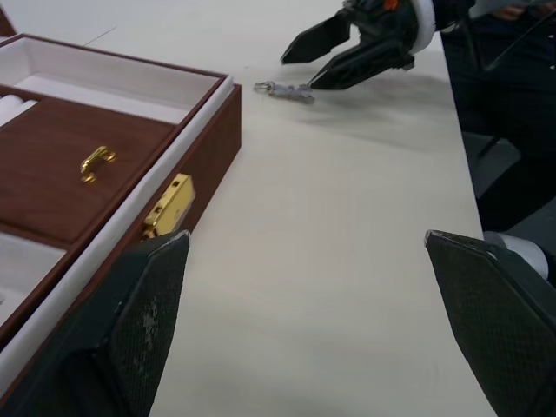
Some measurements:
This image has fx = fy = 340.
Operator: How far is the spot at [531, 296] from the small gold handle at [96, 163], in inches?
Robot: approx. 6.3 in
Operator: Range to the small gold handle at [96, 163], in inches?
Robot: approx. 6.0 in
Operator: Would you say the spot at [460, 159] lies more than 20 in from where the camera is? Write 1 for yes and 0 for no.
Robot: 0
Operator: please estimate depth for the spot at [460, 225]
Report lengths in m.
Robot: approx. 0.221 m
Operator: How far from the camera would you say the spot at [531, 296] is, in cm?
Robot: approx. 6.2 cm
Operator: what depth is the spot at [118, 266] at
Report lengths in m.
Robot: approx. 0.070 m
